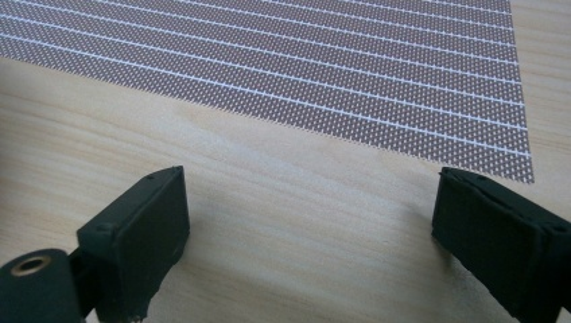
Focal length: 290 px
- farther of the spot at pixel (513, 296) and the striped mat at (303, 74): The striped mat at (303, 74).
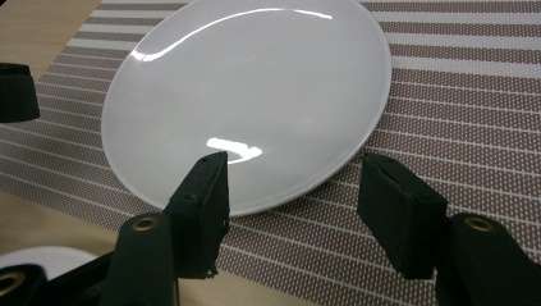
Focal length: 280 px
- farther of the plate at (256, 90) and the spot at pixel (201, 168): The plate at (256, 90).
